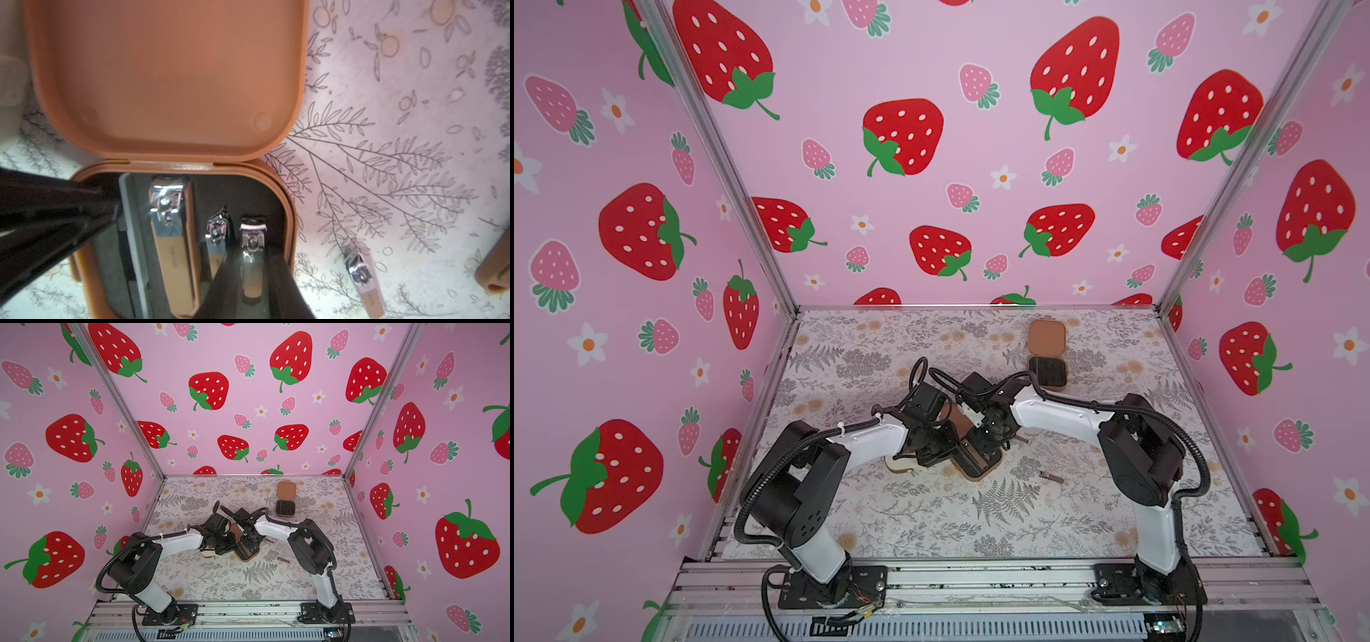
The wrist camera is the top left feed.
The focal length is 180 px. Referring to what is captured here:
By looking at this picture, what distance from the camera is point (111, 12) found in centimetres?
7.5

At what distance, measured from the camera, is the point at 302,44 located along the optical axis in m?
0.075

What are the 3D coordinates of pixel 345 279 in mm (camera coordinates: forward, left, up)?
(117, -61, -74)

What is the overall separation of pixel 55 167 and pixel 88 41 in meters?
0.066

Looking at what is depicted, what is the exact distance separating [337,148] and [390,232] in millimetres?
62

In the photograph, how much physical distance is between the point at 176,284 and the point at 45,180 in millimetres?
72

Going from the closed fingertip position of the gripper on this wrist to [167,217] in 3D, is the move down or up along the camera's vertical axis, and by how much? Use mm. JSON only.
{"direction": "up", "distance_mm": 25}

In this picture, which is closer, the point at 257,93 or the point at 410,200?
the point at 257,93

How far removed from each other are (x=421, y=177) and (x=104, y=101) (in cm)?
16.6

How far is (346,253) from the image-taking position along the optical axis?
0.367 feet

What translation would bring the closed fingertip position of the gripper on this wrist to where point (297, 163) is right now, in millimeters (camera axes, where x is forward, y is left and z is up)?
(1, -24, 47)

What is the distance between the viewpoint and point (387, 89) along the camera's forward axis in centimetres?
8.7

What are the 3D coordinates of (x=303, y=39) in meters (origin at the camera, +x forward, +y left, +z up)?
(0.074, -0.021, 0.045)

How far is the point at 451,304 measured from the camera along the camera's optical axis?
12.3 centimetres

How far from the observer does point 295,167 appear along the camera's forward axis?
0.317 feet

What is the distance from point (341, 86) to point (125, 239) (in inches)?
5.15

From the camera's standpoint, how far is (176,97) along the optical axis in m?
0.082

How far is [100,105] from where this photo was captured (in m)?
0.082

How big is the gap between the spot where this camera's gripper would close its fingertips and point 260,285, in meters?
0.015

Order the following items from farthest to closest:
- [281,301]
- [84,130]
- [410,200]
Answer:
[410,200]
[84,130]
[281,301]

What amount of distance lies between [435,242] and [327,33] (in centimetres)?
13.0

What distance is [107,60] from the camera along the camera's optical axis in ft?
0.255

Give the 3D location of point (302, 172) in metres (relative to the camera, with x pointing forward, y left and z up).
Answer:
(0.098, -0.027, -0.008)

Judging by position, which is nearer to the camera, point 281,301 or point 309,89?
point 281,301

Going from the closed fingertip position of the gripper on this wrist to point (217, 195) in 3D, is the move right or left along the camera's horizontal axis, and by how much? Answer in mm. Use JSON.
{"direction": "left", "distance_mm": 18}

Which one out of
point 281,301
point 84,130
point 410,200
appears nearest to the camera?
point 281,301
